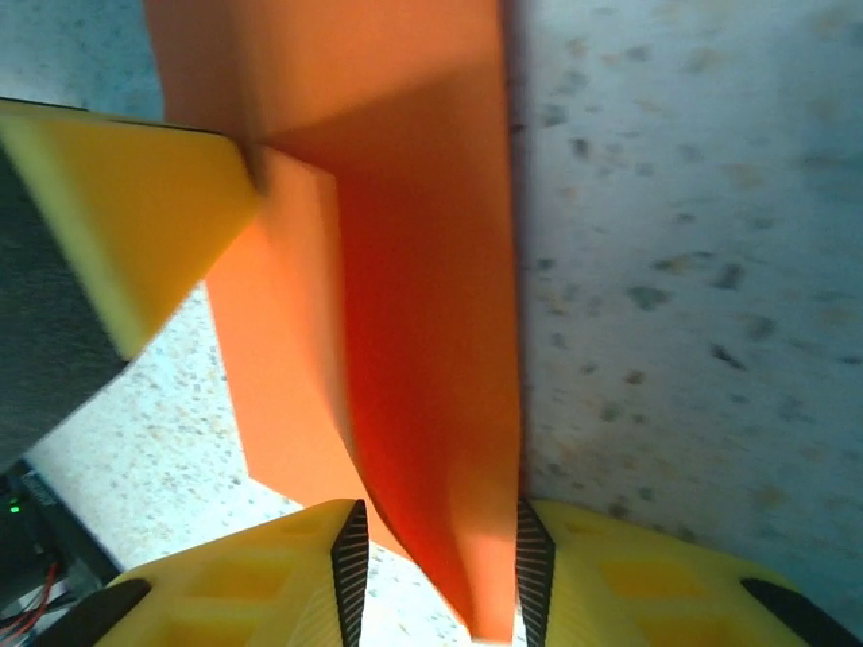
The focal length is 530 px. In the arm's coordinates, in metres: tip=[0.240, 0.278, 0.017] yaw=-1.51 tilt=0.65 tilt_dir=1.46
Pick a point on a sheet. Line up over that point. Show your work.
Sheet: at (417, 270)
Where the gripper would land: (465, 502)
Error right in the picture ≈ -0.009 m
Error up in the picture ≈ 0.043 m
Picture right, in the arm's axes = (cos(yaw), sin(yaw)) = (cos(-1.51), sin(-1.51)) = (0.061, -0.998)
Picture up, in the arm's axes = (-sin(yaw), cos(yaw)) = (0.998, 0.061)
Move = error right * picture right + error up * picture up = -0.009 * (0.061, -0.998) + 0.043 * (0.998, 0.061) = (0.042, 0.012) m
Goal = tip + move = (0.240, 0.278) + (0.042, 0.012) = (0.282, 0.290) m
Distance to move = sqrt(0.042^2 + 0.012^2) = 0.044 m
Already lined up (within 0.02 m)? 0.044 >= 0.02, so no
